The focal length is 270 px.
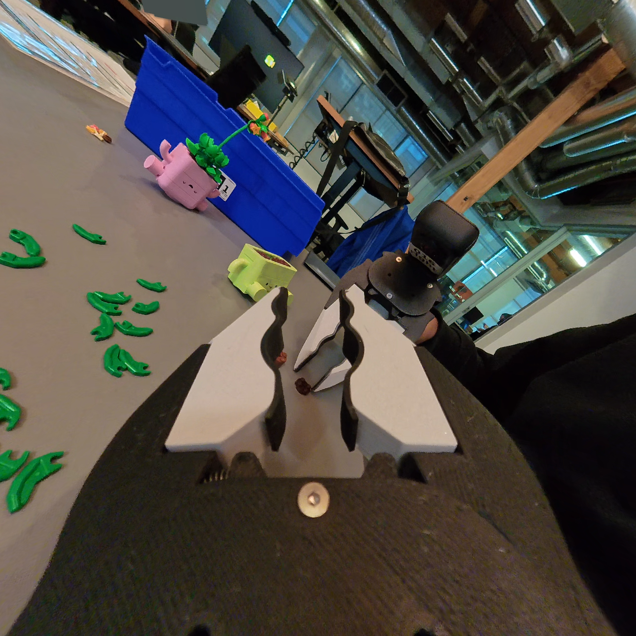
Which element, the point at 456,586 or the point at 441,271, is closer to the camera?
the point at 456,586

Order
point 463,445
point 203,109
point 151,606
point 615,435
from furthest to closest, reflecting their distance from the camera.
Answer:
1. point 203,109
2. point 615,435
3. point 463,445
4. point 151,606

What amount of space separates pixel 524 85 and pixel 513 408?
389.9cm

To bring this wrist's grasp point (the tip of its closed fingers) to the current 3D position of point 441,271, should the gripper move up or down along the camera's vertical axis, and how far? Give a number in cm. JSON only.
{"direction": "up", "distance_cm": 2.8}

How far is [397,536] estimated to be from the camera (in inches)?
1.80

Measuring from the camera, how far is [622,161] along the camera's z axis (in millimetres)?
2317

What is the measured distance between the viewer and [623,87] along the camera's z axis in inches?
87.29

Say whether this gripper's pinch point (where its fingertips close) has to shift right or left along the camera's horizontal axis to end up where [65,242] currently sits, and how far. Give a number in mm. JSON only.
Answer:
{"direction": "left", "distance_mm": 159}

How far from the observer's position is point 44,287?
14.0 centimetres

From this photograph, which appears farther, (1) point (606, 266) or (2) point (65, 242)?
(1) point (606, 266)

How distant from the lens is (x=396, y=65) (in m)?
4.300

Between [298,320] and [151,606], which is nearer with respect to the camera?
[151,606]

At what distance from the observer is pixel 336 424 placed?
243 millimetres

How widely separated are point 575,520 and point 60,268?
37.1cm

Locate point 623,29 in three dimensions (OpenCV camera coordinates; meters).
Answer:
(1.916, -1.806, 1.671)

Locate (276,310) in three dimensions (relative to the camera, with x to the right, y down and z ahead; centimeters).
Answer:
(-1.8, -0.3, 11.7)

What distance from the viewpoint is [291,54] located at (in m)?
4.780

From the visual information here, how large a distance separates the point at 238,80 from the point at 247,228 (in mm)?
2051

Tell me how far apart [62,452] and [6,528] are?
23mm

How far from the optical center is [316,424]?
0.729 ft

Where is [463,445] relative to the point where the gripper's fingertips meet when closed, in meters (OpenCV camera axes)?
(0.035, 0.045, -0.089)

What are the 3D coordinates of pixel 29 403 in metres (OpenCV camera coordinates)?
(-0.114, 0.034, 0.106)

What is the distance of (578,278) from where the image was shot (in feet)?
8.196

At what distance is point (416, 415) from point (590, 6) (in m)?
3.048

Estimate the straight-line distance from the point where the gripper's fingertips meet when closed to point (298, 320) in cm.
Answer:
18.3

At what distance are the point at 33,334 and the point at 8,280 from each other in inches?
1.34

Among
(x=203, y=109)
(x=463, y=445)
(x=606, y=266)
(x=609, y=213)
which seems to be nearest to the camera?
(x=463, y=445)
